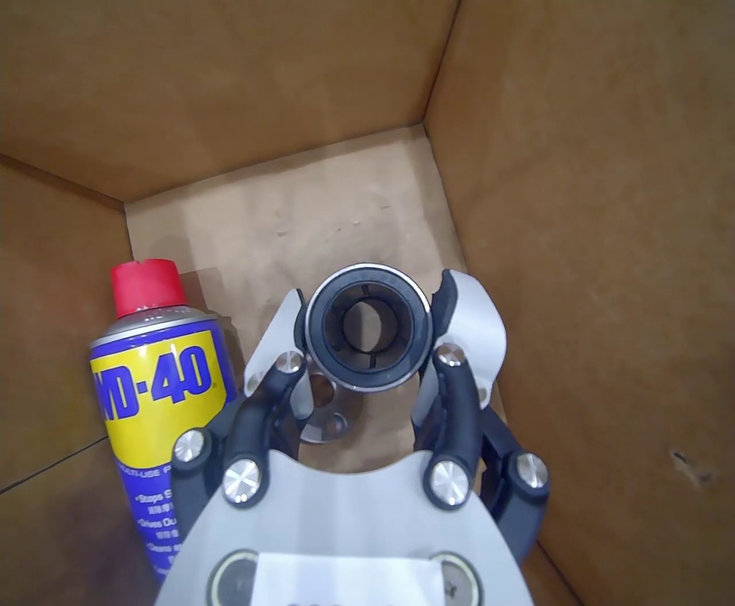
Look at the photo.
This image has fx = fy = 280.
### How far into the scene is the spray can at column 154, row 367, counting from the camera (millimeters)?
Approx. 122 mm

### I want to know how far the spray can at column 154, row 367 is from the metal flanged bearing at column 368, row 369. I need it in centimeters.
Approx. 9.8 cm

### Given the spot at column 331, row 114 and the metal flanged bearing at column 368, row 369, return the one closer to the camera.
The metal flanged bearing at column 368, row 369

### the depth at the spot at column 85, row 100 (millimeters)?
Approx. 101 mm

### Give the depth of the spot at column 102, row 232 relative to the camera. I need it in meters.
Approx. 0.164 m

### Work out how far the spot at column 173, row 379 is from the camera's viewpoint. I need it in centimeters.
Approx. 12.5 cm

